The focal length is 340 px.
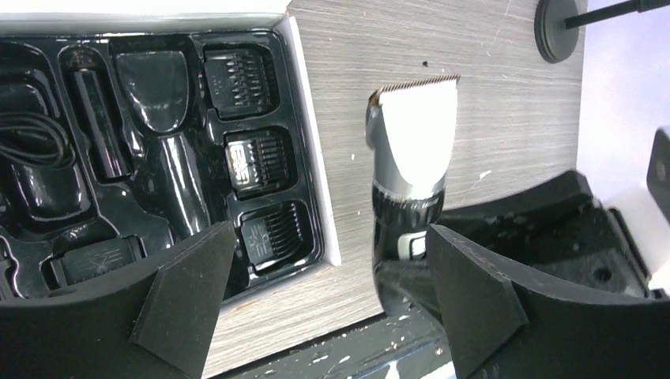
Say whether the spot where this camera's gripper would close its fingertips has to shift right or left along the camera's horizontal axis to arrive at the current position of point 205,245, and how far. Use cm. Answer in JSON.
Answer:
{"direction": "left", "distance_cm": 4.1}

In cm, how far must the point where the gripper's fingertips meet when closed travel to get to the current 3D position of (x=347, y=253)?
23.4

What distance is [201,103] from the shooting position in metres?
0.240

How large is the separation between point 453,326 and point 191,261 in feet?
0.290

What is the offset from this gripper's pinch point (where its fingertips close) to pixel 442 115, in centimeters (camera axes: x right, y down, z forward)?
(5.4, -5.4, 1.3)

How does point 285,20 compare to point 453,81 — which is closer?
point 453,81

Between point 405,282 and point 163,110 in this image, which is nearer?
point 405,282

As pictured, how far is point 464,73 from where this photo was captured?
0.449 meters

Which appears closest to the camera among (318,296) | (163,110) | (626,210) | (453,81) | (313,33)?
(453,81)

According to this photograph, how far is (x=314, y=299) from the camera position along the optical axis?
1.179 ft

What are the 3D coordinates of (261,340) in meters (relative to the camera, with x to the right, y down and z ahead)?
(-0.072, 0.147, 0.332)

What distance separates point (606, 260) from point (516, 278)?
0.112 m

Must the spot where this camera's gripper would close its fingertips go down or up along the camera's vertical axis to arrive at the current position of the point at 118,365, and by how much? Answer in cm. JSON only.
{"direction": "down", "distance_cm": 1.8}

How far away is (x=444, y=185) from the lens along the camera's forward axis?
18.2 centimetres

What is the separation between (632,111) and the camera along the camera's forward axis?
1.960 feet

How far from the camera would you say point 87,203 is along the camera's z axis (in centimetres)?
21.4

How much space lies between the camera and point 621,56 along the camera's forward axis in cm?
60.6

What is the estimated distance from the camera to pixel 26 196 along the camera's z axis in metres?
0.206

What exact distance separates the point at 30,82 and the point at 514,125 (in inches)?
22.02

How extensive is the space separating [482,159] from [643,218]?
0.320 meters

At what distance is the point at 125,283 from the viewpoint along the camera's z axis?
0.267 ft

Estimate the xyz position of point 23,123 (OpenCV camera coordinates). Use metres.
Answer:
(-0.177, -0.038, 0.192)

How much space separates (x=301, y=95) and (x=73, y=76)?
14.4cm

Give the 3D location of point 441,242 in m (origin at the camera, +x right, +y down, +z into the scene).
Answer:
(0.040, 0.019, 0.127)

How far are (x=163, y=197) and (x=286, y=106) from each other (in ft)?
0.362

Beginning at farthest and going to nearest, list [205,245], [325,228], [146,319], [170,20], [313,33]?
1. [313,33]
2. [325,228]
3. [170,20]
4. [205,245]
5. [146,319]

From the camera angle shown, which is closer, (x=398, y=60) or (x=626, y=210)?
(x=626, y=210)
